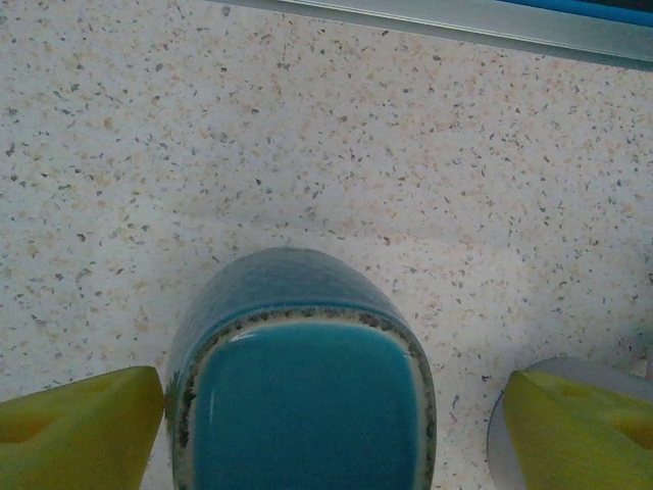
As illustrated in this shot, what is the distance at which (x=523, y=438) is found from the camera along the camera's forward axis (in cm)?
8.5

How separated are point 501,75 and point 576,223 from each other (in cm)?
8.5

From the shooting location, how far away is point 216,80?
0.182 m

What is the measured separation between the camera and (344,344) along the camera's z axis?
79 millimetres

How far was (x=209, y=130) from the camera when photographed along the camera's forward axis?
180mm

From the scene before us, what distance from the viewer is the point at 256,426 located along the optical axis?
7.5cm

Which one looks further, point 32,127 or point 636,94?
point 636,94

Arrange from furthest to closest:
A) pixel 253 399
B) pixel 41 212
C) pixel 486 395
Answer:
pixel 486 395, pixel 41 212, pixel 253 399

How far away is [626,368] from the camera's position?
0.653 feet

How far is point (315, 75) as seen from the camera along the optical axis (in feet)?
0.620

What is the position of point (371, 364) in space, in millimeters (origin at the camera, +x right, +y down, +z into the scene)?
(9, 24, 80)

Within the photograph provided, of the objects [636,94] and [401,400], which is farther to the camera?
[636,94]

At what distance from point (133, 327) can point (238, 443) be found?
0.115 m

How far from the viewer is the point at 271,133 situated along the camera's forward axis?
18.4cm

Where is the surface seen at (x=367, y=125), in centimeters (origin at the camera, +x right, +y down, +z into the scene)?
(2.0, -5.7, 19.1)

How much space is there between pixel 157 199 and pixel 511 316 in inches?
6.88

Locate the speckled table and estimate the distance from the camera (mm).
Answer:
(305,153), 185 mm

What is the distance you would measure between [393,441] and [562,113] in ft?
0.653
